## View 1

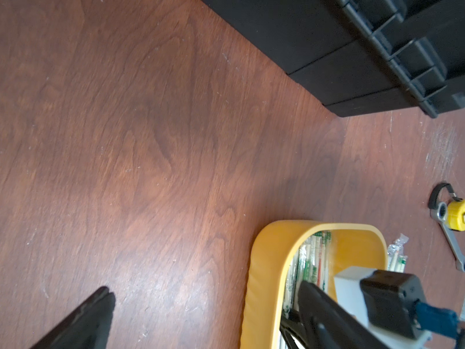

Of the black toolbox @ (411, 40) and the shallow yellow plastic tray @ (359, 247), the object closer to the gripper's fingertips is the black toolbox.
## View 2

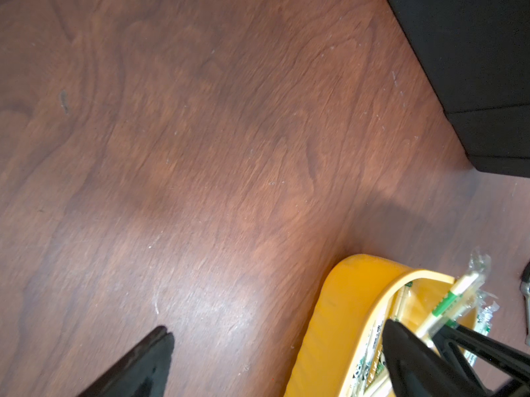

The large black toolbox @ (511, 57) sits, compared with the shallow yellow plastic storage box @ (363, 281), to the right in the photo.
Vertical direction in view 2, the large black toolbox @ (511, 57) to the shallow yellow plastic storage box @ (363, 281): down.
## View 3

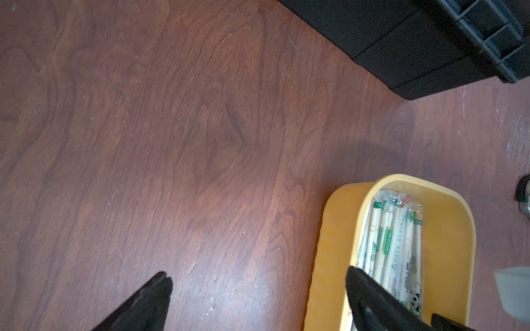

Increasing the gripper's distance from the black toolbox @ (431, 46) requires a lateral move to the left.
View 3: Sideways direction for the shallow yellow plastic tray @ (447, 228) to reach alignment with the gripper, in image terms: left.
